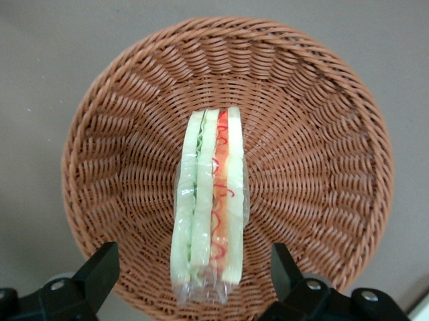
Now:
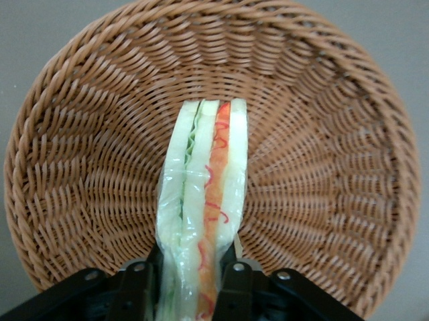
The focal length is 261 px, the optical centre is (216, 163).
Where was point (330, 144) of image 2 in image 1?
[320, 133]
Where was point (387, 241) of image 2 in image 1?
[370, 208]
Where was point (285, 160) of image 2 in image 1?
[283, 148]
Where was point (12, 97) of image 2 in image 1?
[59, 110]
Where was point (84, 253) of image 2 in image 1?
[121, 235]
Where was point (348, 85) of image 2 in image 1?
[328, 84]
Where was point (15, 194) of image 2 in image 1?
[70, 184]
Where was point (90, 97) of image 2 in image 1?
[123, 106]
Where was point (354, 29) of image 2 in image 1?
[334, 37]
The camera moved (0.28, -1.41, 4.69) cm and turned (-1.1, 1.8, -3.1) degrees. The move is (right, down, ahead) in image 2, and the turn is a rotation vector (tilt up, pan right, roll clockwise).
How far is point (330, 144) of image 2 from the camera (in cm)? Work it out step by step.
Match in image 1: (320, 133)
Lens distortion: small
With the camera's turn undone = (320, 133) rotated by (1.1, -1.8, 3.1) degrees = (312, 134)
Disparity in x = 312 - 330 = -18 px
Pixels from centre = 312 - 216 = 96 px
Depth = (focal length · move right - pixels from centre · move ahead) / disparity = (261 · 0.28 - 96 · 4.69) / (-18) = (73.08 - 450.24) / (-18) = -377.16 / (-18) = 21.0 cm
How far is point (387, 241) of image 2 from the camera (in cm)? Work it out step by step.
Match in image 1: (370, 208)
Lens distortion: small
With the camera's turn undone = (370, 208) rotated by (1.1, -1.8, 3.1) degrees = (356, 210)
Disparity in x = 356 - 387 = -31 px
Pixels from centre = 356 - 216 = 140 px
Depth = (focal length · move right - pixels from centre · move ahead) / disparity = (261 · 0.28 - 140 · 4.69) / (-31) = (73.08 - 656.6) / (-31) = -583.52 / (-31) = 18.8 cm
